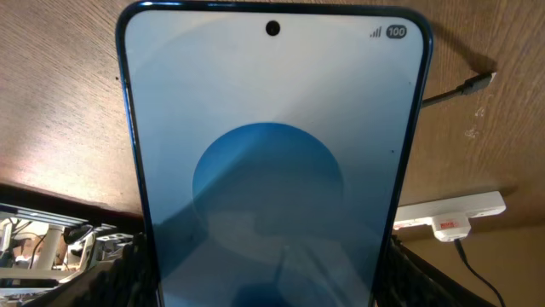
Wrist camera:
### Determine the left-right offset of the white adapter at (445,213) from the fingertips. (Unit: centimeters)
Best guess: 27.5 centimeters right.

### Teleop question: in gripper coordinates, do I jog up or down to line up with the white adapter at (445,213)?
It's down.

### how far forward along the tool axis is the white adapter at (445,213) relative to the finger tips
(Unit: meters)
I'd say 0.281 meters.

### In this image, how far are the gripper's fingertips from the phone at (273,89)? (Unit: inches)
I'd put it at 2.2 inches.

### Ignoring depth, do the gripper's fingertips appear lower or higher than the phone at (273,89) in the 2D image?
The gripper's fingertips are lower in the 2D image.

